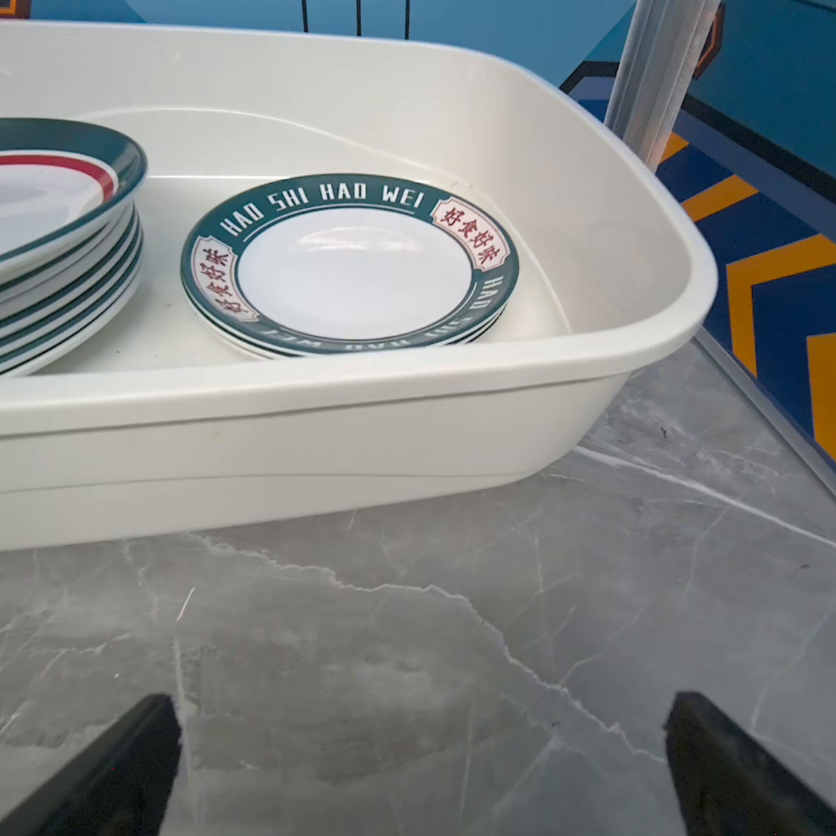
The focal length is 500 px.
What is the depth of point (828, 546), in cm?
21.2
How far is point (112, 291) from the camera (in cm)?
23.4
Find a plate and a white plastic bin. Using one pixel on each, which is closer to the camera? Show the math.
Plate: pixel (330, 262), depth: about 30.0 cm
White plastic bin: pixel (167, 432), depth: about 12.9 cm
Compare the depths: 12.9 < 30.0
Closer to the camera: white plastic bin
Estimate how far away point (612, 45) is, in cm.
39.9
